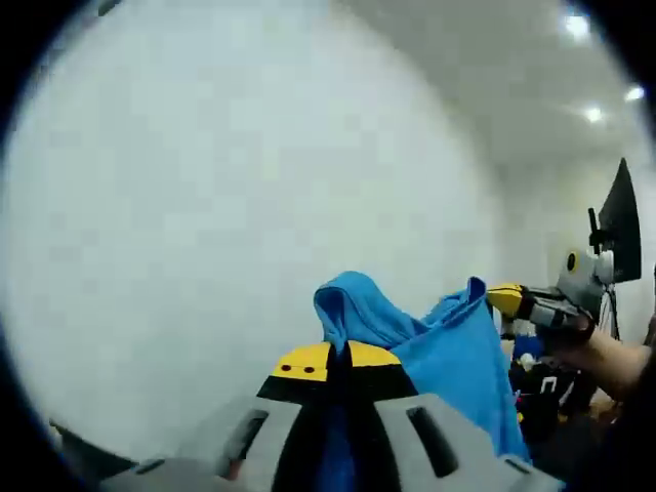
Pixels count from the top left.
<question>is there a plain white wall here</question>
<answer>yes</answer>
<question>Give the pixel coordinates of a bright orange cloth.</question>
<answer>no bright orange cloth visible</answer>
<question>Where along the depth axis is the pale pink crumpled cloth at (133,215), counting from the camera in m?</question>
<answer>no pale pink crumpled cloth in this image</answer>
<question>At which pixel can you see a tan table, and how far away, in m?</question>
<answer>not found</answer>
